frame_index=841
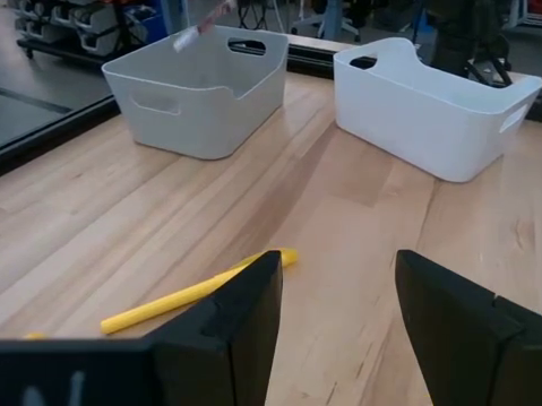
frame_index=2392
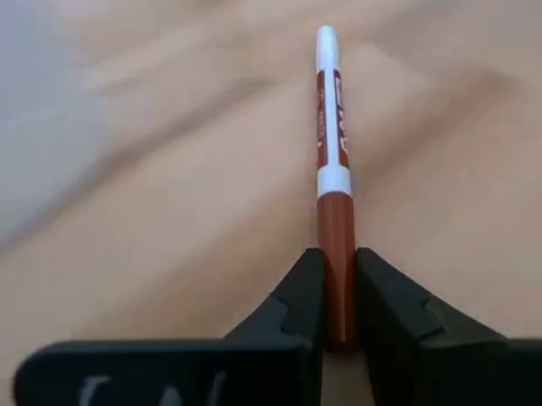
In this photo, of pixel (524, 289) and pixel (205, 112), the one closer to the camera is pixel (524, 289).
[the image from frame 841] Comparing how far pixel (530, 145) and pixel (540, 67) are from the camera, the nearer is pixel (530, 145).
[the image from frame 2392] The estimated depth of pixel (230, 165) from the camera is 13.1cm.
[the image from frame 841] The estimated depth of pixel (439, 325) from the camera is 7.5cm.
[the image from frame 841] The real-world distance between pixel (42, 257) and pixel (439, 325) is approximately 30.8cm.
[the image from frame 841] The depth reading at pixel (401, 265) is 9.8cm.
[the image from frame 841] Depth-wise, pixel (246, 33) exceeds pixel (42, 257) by 20.7cm.
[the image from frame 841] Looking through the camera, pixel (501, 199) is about 33.4cm away.
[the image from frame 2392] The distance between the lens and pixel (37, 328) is 10.9cm.
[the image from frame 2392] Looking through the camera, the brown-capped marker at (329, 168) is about 11.2cm away.
